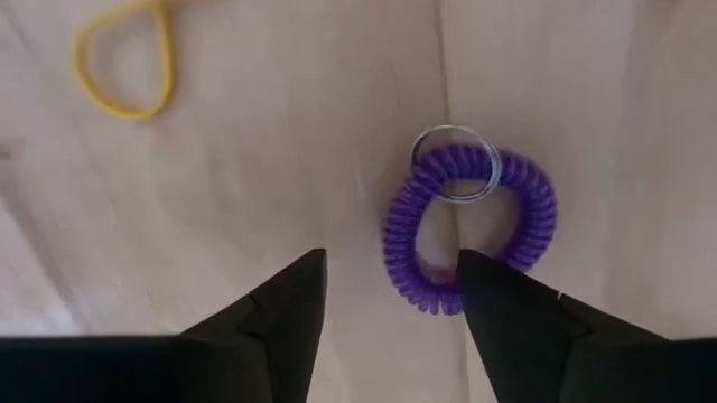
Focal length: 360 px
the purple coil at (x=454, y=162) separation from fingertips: 36 mm
